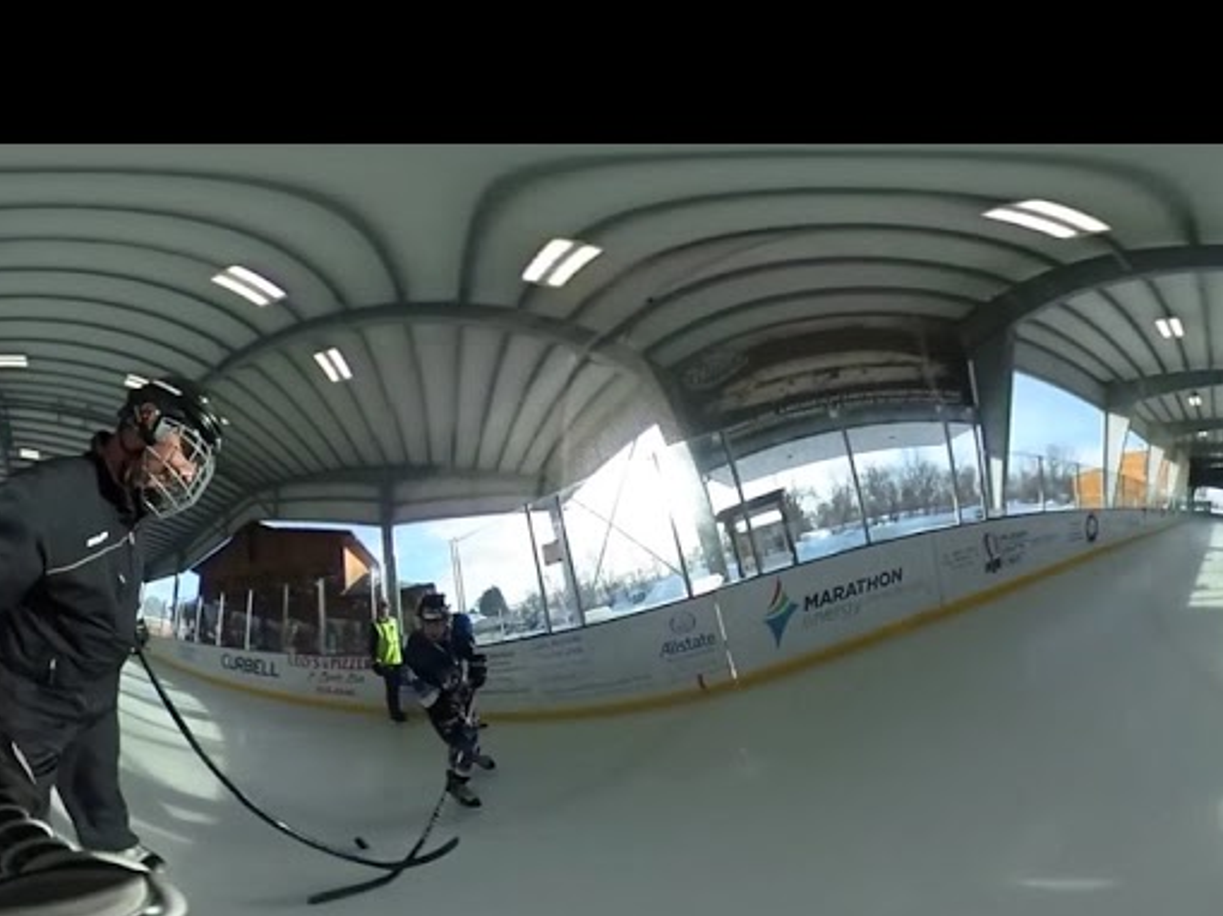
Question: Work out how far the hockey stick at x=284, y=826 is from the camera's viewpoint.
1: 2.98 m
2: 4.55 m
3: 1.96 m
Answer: 2

